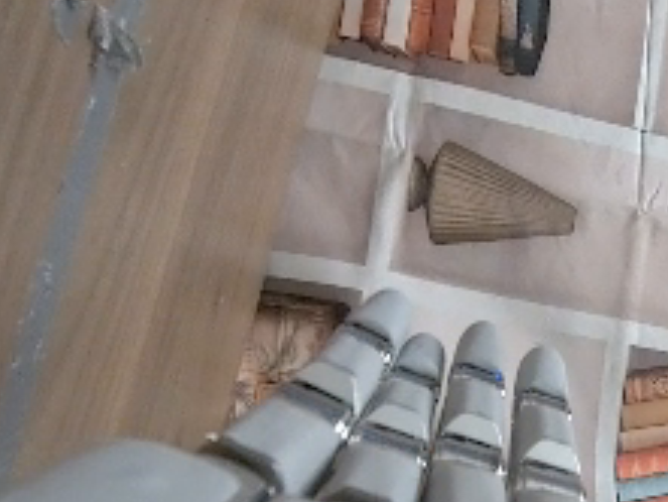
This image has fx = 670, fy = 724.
The camera sees the spot at pixel (542, 77) at a depth of 556mm.
In the depth comparison of the spot at pixel (633, 71) and the spot at pixel (188, 16), the closer one is the spot at pixel (188, 16).
Of the spot at pixel (34, 4) and the spot at pixel (252, 334), the camera is closer to the spot at pixel (34, 4).
Relative to the camera, the spot at pixel (4, 391) sits at a depth of 272mm.
